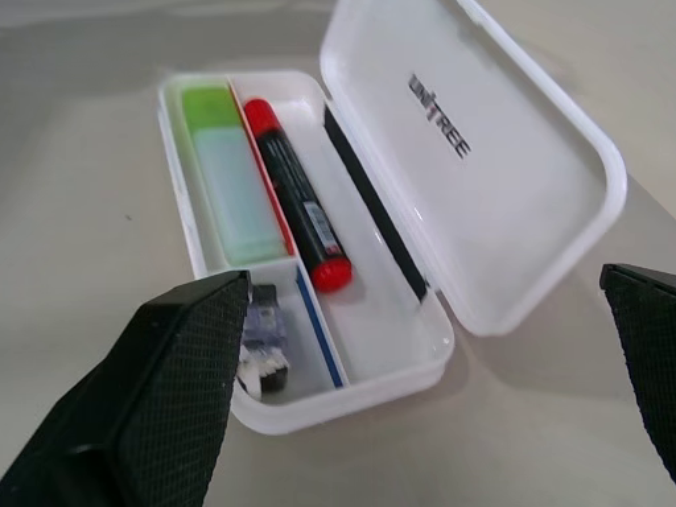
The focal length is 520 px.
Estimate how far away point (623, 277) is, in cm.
9.6
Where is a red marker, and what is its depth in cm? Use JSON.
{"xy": [328, 263], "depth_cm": 21.5}
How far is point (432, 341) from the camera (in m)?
0.213
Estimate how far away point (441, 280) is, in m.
0.229
